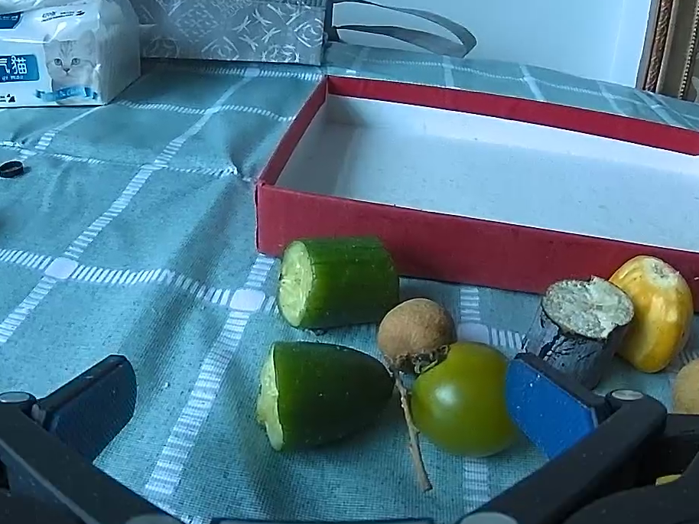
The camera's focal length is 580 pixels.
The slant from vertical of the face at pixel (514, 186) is 89°.
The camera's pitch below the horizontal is 34°.
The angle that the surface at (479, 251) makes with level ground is 85°.
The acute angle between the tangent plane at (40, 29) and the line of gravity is 40°.
